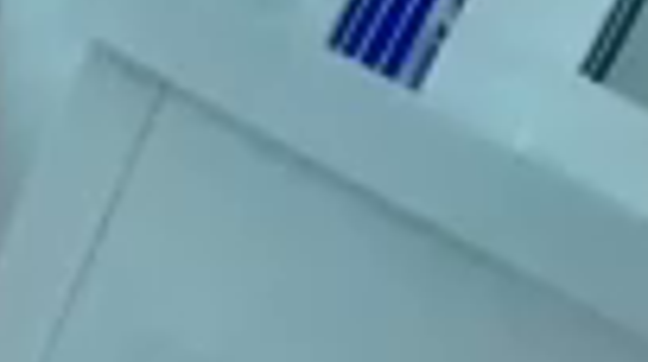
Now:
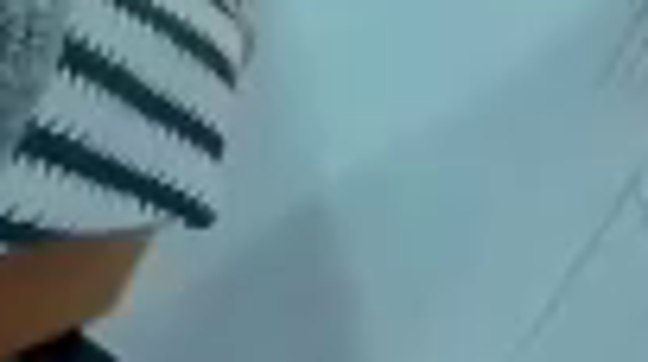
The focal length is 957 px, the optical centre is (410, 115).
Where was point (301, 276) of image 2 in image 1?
hidden
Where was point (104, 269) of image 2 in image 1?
out of view
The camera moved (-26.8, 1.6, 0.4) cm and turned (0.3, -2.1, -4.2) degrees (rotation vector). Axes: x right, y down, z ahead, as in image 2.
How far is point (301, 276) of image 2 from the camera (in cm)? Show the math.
In image 1: hidden, so can't triangulate
Depth: about 105.9 cm
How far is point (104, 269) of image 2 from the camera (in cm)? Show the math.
In image 1: out of view, so can't triangulate
Depth: about 100.0 cm
